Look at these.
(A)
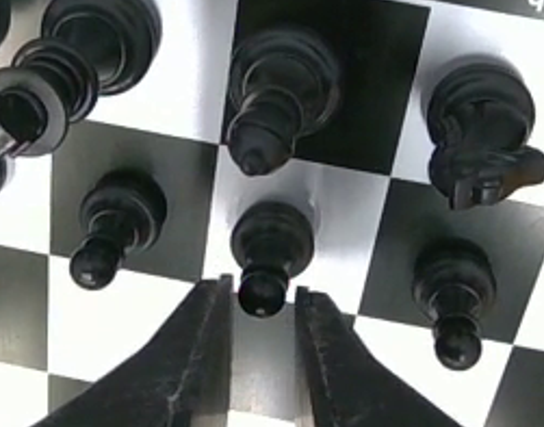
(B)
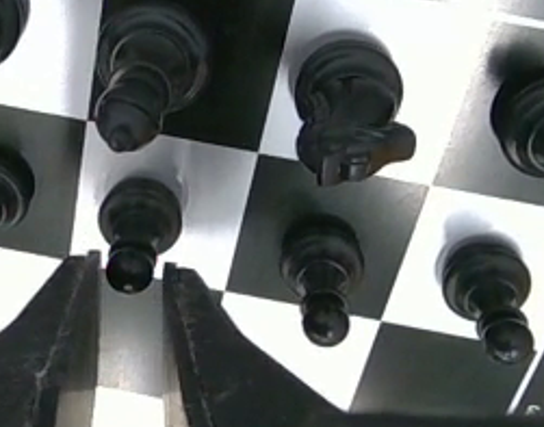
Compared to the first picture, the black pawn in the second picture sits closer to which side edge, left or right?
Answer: left
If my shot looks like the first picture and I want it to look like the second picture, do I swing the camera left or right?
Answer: right
